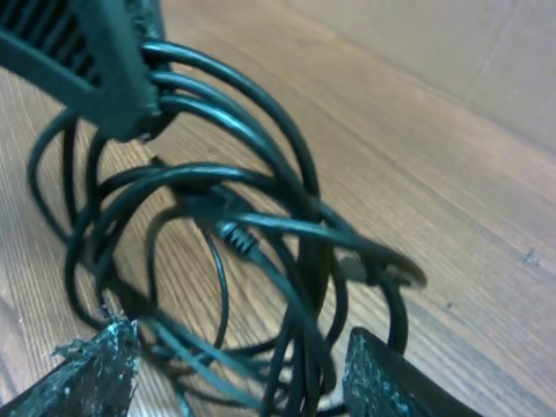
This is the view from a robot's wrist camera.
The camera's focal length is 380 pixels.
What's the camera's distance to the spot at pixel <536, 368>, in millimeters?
277mm
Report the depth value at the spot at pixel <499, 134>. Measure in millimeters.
457mm
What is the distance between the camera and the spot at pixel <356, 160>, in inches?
16.2in
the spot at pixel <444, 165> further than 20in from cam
no
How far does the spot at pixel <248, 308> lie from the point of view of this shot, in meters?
0.288m
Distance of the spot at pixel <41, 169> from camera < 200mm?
no
